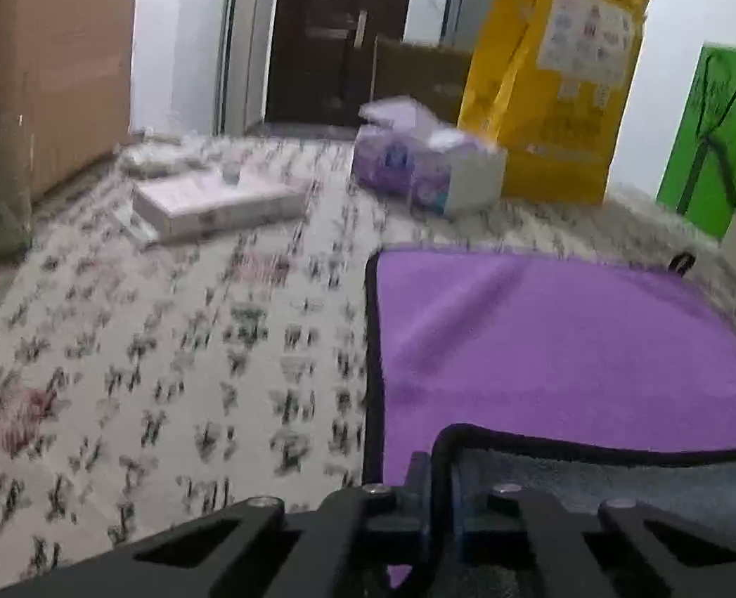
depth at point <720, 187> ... 574 mm.
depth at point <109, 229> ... 407 mm.
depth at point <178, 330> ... 283 mm.
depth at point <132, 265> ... 350 mm.
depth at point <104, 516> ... 169 mm.
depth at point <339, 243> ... 413 mm.
